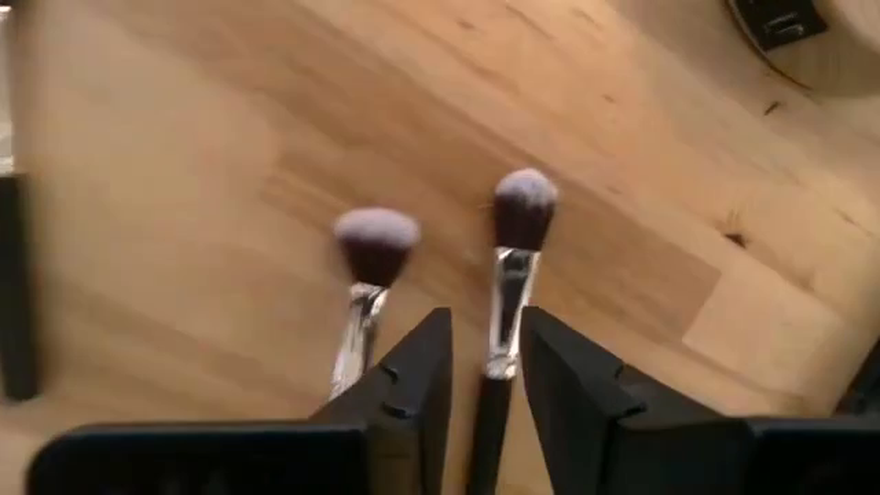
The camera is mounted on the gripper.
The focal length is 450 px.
Query: What's the spacing between the jaw tips and the silver ferrule seen at (514, 260)?
1) 5.2 cm
2) 10.6 cm
3) 2.6 cm
4) 1.3 cm
Result: 1
Query: Find the gripper-frame vertical offset from the pointing axis to the brush seen at (527, 193).
Result: Up 1.9 cm
Query: How far is the brush seen at (527, 193) in front of your fingers, counting only the gripper's forward direction?
1) 10.1 cm
2) 5.6 cm
3) 18.2 cm
4) 32.9 cm
Result: 2
Query: Need to know: does aligning with the brush seen at (527, 193) require a leftward move of the jaws?
1) No
2) Yes
Result: 1
